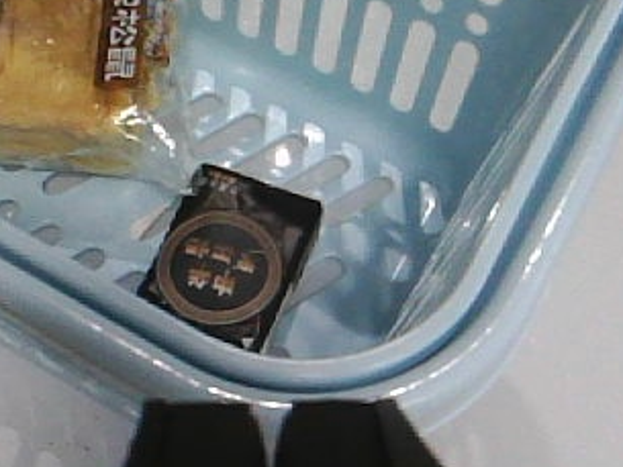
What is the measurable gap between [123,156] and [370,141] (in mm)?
113

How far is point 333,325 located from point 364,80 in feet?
0.35

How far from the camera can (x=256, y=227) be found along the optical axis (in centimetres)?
39.8

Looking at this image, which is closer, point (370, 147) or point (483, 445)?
point (483, 445)

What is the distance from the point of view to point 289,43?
1.443 ft

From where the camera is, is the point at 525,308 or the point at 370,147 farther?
the point at 370,147

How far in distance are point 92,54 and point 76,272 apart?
0.667ft

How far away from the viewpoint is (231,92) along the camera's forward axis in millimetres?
461

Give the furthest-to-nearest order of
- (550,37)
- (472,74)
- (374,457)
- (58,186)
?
(58,186)
(472,74)
(550,37)
(374,457)

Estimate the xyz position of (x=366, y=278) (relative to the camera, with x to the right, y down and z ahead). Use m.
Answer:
(0.023, 0.019, 0.422)

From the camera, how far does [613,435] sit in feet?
1.34

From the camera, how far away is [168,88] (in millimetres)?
414

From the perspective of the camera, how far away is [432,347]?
0.21m

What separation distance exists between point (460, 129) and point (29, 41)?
18.2 cm

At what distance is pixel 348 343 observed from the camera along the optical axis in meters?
0.41

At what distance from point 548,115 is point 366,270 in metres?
0.19

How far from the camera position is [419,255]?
0.43 metres

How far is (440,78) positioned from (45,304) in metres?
0.24

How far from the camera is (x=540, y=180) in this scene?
23.7 centimetres

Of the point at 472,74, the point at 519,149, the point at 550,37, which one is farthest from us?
the point at 472,74

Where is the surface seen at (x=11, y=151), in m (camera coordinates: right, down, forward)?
(-0.125, -0.034, 0.411)

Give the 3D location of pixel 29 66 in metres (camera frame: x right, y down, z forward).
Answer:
(-0.114, -0.068, 0.401)
